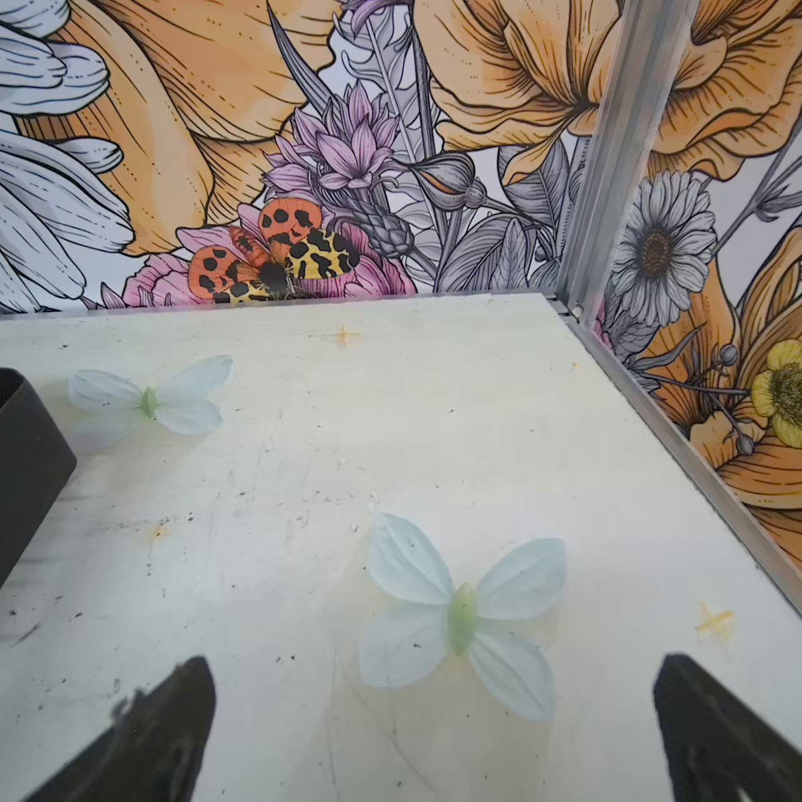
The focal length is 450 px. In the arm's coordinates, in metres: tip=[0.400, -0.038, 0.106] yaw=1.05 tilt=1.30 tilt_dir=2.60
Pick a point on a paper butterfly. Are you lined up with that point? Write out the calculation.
Paper butterfly: at (460, 619)
Where the gripper would land if it went straight down: (416, 797)
Error right in the image ≈ 0.019 m
Error up in the image ≈ 0.063 m
Image right, in the arm's axes = (cos(yaw), sin(yaw)) = (cos(1.05), sin(1.05)) = (0.498, 0.867)
Image up, in the arm's axes = (-sin(yaw), cos(yaw)) = (-0.867, 0.498)
Move = error right * image right + error up * image up = 0.019 * (0.498, 0.867) + 0.063 * (-0.867, 0.498) = (-0.045, 0.048) m
Goal = tip + move = (0.400, -0.038) + (-0.045, 0.048) = (0.355, 0.010) m
Length of the move = sqrt((-0.045)^2 + 0.048^2) = 0.066 m
Lined up (within 0.02 m)? 0.066 >= 0.02, so no
